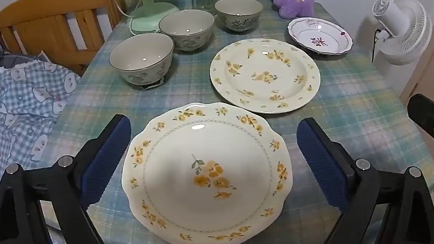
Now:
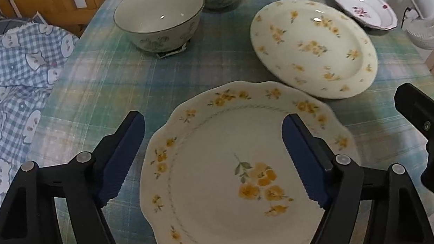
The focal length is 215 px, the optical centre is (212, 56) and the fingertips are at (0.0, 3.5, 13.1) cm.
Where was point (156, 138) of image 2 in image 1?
[135, 140]
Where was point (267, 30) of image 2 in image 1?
[224, 65]
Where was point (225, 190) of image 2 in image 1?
[184, 179]
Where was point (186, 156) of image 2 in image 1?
[157, 154]
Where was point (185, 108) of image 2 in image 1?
[157, 121]
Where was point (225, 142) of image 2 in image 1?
[186, 146]
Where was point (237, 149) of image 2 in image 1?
[194, 151]
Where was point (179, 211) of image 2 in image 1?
[150, 191]
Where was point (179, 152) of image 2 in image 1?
[152, 151]
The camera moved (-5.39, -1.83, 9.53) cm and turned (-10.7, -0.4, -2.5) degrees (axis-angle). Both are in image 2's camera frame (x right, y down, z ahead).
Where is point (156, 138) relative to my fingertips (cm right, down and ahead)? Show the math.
Match in image 1: (135, 140)
Lens distortion: too large to triangulate
Estimated depth ≈ 18.7 cm
Right of the camera ≈ -5.3 cm
Down from the camera ≈ 7.7 cm
From the fingertips = (right, down, depth) - fingertips = (-5.3, 7.7, 18.7) - (0.0, 3.5, 13.1) = (-5.3, 4.2, 5.6) cm
Is that point where the fingertips would close? no
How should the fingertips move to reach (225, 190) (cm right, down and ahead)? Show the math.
Match in image 1: (184, 179)
Lens distortion: significant, but it mostly cancels in the depth
Corrected for the turn = (184, 179) rotated by (10.7, 0.4, 2.5) degrees = (184, 129)
Parallax in y = 129 - 190 = -61 px
Pixels from centre = 129 - 56 = 73 px
Depth = (focal length * move down - pixels from centre * move ahead) / parallax = (215 * (-1.83) - 73 * 9.53) / (-61) = (-393.45 - 695.69) / (-61) = -1089.14 / (-61) = 17.9 cm
Right of the camera ≈ 1.2 cm
Down from the camera ≈ 13.0 cm
From the fingertips = (right, down, depth) - fingertips = (1.2, 13.0, 17.9) - (0.0, 3.5, 13.1) = (1.2, 9.5, 4.8) cm
Is that point where the fingertips would close? no
